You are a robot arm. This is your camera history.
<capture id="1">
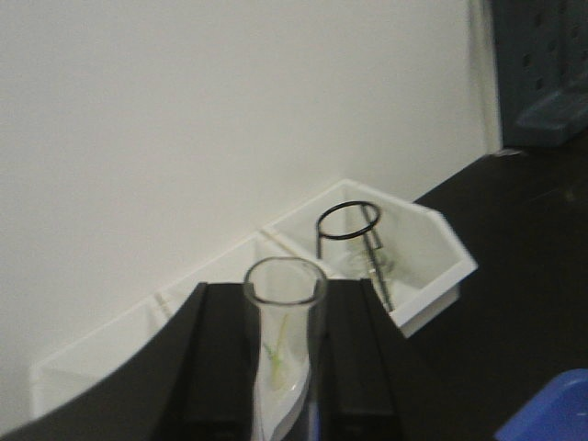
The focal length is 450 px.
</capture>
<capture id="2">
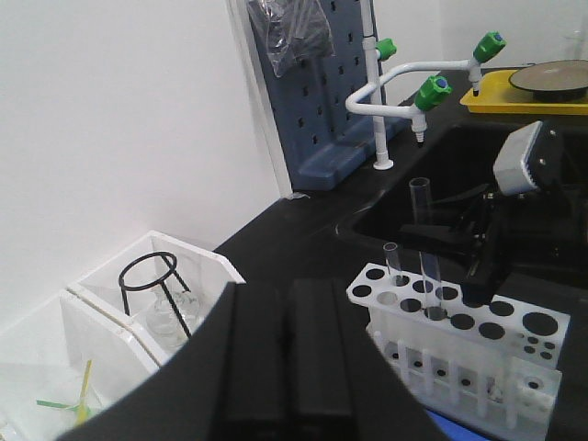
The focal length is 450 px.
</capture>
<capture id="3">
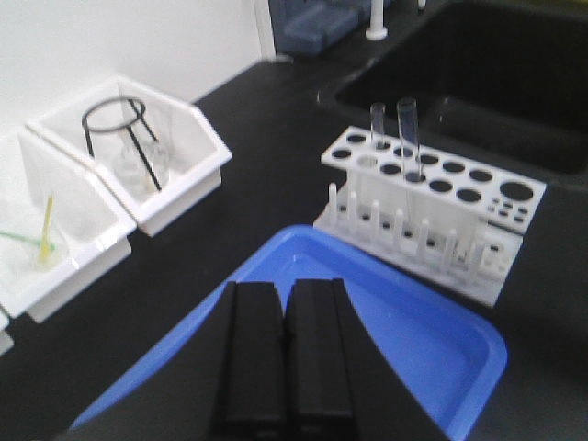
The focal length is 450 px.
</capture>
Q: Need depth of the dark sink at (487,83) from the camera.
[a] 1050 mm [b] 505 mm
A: [a]
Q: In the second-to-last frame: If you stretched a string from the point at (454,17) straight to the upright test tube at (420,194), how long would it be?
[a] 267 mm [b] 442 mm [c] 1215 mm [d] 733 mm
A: [c]
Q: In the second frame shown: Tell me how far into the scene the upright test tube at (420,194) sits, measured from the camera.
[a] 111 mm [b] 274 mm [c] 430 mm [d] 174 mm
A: [c]
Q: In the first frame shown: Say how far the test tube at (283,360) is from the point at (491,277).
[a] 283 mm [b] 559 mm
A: [b]
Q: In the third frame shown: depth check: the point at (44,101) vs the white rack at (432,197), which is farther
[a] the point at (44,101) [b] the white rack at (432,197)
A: [a]
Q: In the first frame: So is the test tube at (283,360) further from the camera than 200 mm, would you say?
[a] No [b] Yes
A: [a]
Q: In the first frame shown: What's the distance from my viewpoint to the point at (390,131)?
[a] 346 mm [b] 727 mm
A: [b]
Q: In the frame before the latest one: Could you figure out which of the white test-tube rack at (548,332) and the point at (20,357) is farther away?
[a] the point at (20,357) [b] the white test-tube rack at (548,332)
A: [a]
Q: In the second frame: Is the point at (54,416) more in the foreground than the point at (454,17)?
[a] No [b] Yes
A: [b]
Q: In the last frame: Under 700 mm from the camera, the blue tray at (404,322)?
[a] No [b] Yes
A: [b]
